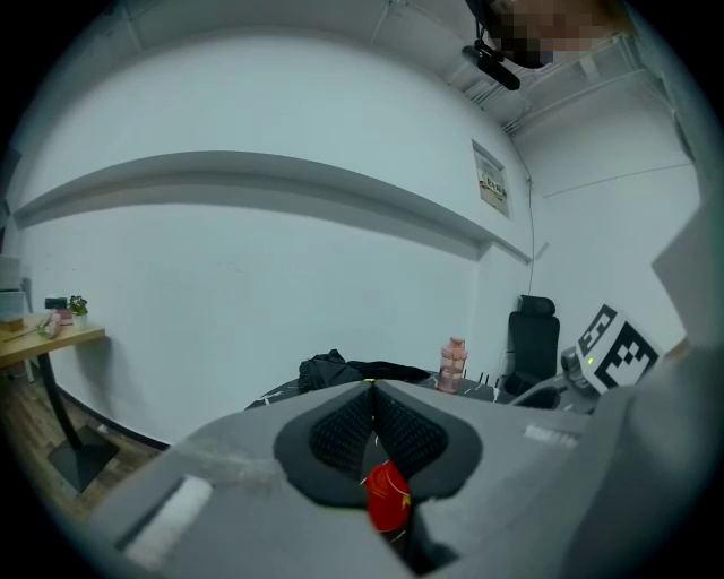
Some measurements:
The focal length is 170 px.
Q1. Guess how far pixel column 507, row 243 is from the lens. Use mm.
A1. 956 millimetres

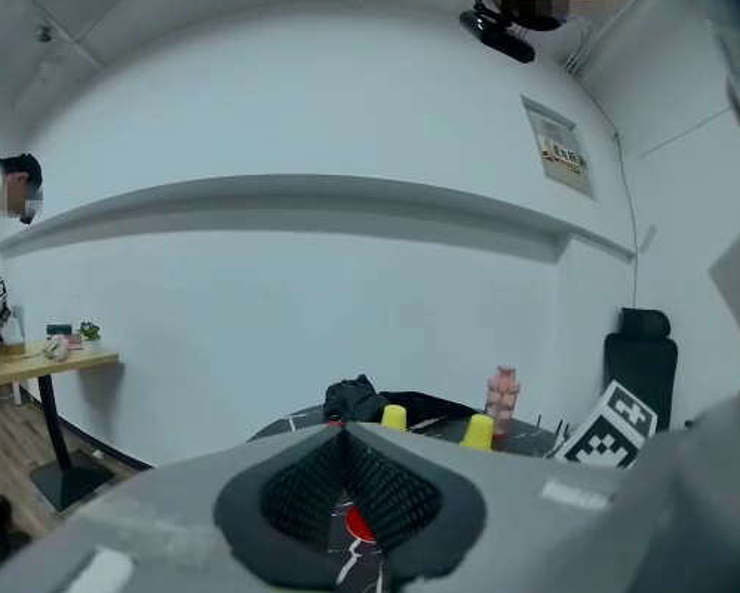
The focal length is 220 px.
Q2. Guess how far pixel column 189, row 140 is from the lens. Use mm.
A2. 660 millimetres

